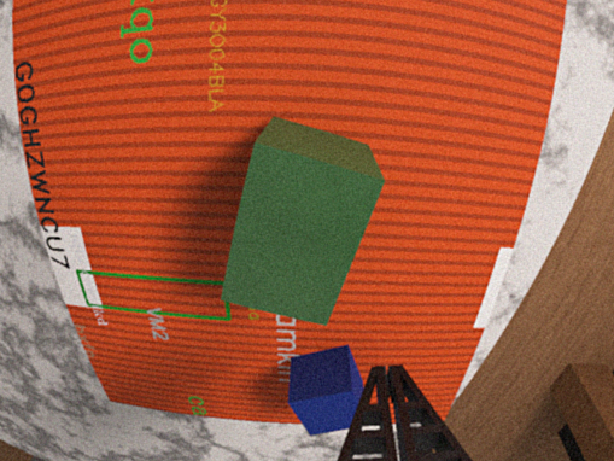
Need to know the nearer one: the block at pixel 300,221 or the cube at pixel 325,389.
The block

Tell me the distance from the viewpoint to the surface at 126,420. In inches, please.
Approx. 12.8 in

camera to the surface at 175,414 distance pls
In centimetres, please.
Approx. 31.2 cm

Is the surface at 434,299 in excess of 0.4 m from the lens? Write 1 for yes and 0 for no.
0

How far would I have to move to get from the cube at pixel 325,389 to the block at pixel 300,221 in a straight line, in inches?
Approx. 5.2 in

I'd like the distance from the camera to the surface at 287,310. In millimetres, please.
Approx. 173 mm

